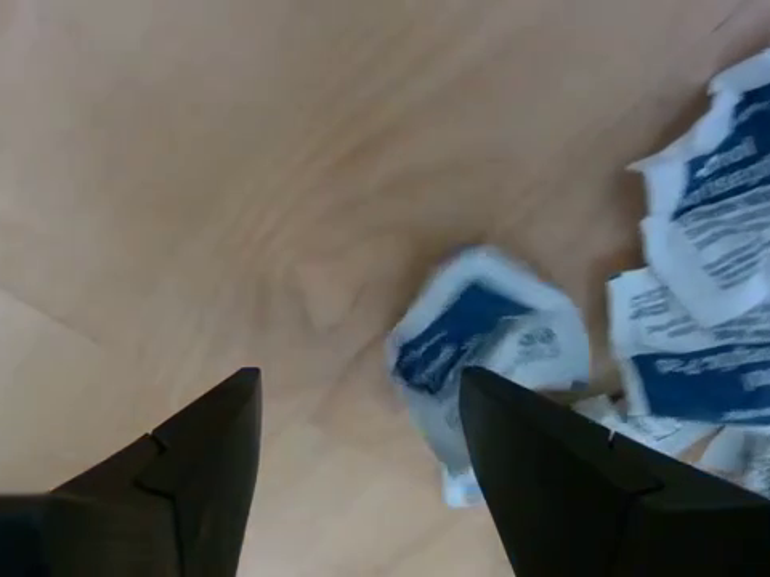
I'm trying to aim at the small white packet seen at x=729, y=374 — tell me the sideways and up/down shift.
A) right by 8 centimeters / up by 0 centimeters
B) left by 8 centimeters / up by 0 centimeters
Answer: A) right by 8 centimeters / up by 0 centimeters
